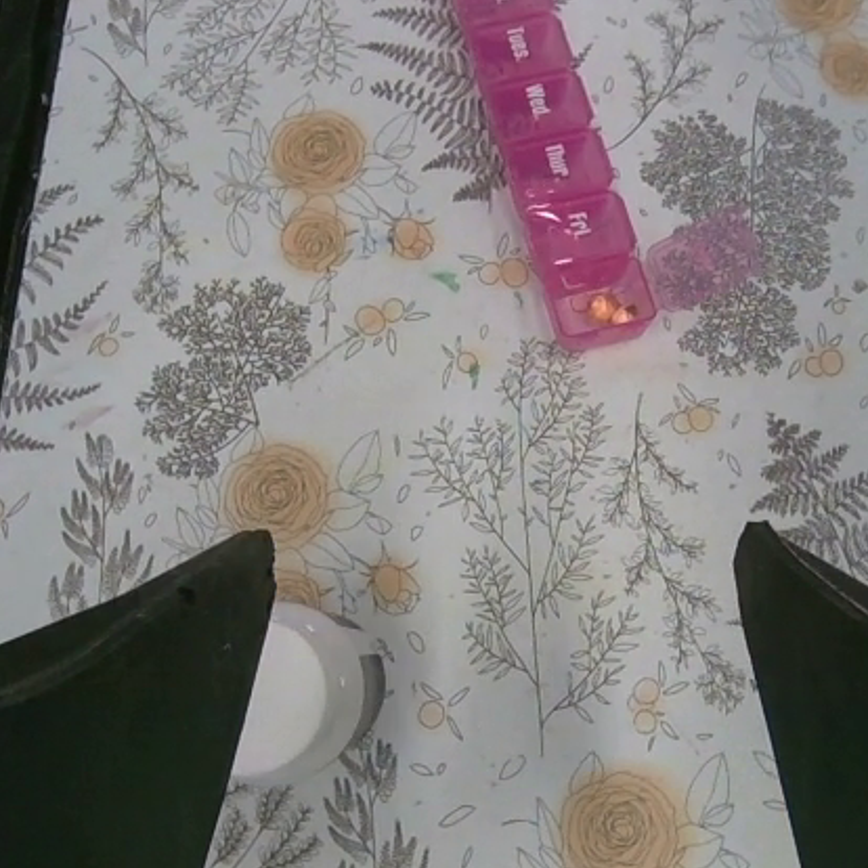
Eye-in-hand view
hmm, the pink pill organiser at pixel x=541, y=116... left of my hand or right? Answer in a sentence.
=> To reach the pink pill organiser at pixel x=541, y=116, the hand has to go right.
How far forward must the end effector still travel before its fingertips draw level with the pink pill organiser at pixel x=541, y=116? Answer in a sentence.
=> For the fingertips to be even with the pink pill organiser at pixel x=541, y=116, the arm must advance 22.8 centimetres.
